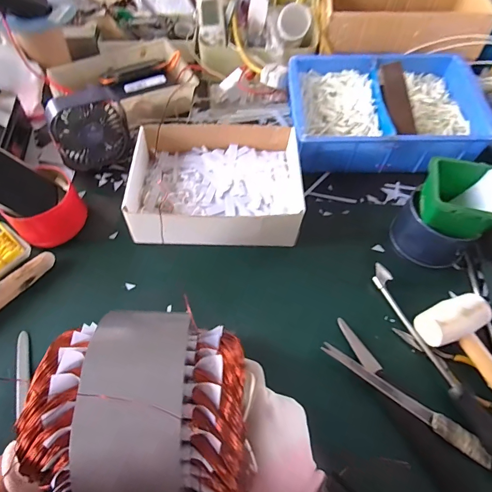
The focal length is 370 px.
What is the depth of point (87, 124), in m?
0.573
